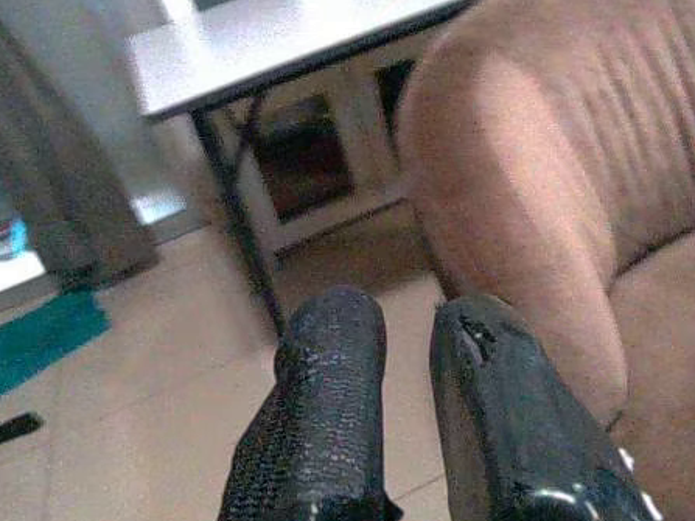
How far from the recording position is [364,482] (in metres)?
0.060

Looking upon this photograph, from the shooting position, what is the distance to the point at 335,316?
83mm

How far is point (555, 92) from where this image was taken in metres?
0.722

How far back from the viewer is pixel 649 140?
2.515 feet

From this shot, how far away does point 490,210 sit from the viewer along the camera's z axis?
0.576m

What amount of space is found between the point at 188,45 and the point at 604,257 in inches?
29.06

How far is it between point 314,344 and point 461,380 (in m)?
0.018

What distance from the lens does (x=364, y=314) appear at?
0.086m

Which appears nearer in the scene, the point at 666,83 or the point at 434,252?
the point at 434,252

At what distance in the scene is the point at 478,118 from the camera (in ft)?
2.090

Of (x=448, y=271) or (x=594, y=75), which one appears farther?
(x=594, y=75)

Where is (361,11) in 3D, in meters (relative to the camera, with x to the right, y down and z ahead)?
(0.021, -0.365, 0.929)

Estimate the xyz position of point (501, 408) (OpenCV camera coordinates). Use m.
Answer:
(0.016, 0.015, 0.066)

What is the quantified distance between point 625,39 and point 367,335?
806 mm

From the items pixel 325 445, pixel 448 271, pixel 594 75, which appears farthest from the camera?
pixel 594 75

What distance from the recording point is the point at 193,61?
3.118 ft

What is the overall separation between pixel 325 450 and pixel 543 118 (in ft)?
2.275

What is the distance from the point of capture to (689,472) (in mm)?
577

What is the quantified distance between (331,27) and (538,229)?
486 millimetres

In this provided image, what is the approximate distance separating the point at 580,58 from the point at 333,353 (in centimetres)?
76.5

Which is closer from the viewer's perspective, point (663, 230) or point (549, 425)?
point (549, 425)

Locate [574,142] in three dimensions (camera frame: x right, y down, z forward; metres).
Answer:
(0.261, -0.136, 0.724)

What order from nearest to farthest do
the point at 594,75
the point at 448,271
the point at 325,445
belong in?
the point at 325,445 < the point at 448,271 < the point at 594,75
